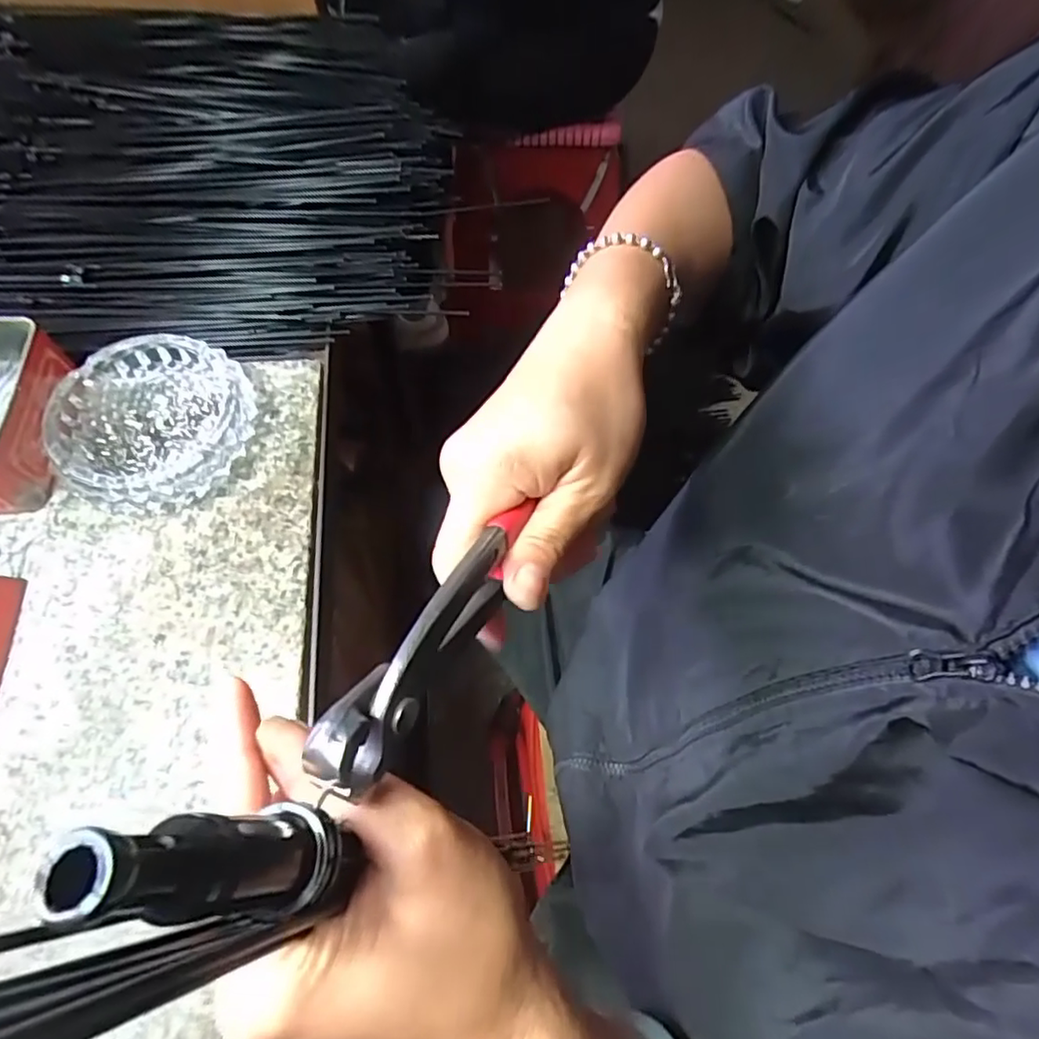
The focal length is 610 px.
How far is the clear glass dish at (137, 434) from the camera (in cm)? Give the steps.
Edge pixels: (41, 424), (254, 424)
Real size ≈ 13.8 cm
Apparent size = 254 - 41 = 213 px
Distance from the camera = focal length · real size / apparent size = 610 · 13.8 / 213 = 39.5 cm
